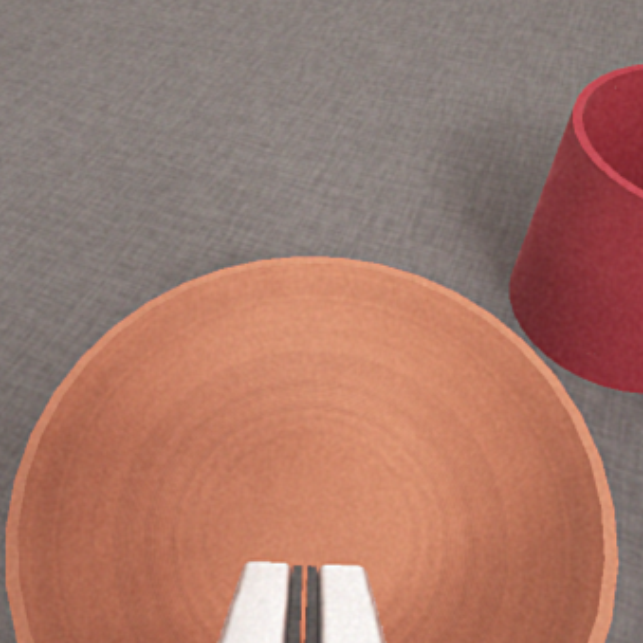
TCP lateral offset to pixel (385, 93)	Right: 41 mm.
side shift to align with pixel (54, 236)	Left: 118 mm.
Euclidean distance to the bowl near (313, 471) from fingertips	99 mm.
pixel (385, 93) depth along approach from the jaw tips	267 mm.
